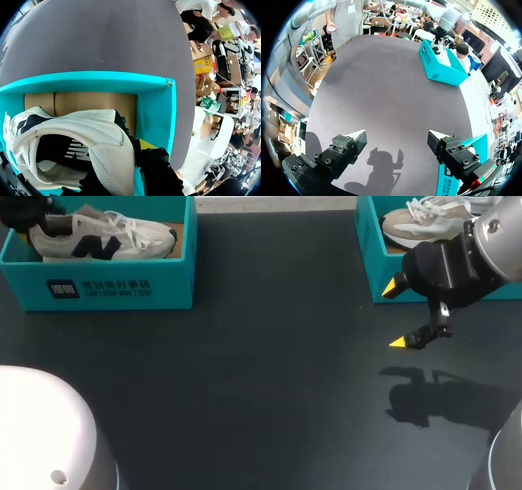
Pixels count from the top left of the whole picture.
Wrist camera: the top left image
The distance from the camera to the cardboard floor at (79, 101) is 19.7 cm.
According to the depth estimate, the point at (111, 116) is 11.6 cm from the camera.
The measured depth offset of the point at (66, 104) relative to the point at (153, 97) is 4.0 cm.
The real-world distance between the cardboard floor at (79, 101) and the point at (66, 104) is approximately 3.8 cm.
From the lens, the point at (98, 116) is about 10.7 cm away.
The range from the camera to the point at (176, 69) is 26.9 cm.
